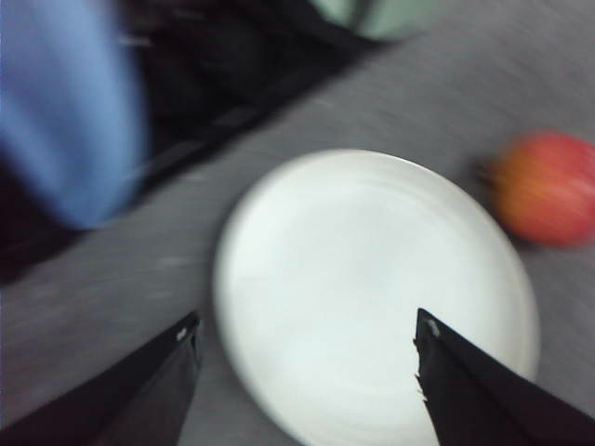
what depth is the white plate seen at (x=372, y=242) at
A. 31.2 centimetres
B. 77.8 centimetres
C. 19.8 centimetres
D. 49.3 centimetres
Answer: A
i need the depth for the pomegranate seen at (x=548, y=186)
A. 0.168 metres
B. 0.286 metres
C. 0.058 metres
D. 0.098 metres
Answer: B
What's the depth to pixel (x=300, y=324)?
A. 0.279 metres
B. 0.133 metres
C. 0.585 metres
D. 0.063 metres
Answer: A
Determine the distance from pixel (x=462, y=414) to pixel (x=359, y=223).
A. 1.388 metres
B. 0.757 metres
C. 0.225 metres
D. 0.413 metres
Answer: C
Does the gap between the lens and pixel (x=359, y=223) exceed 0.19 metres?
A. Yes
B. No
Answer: A
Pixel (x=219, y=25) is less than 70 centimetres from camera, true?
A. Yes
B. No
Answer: A
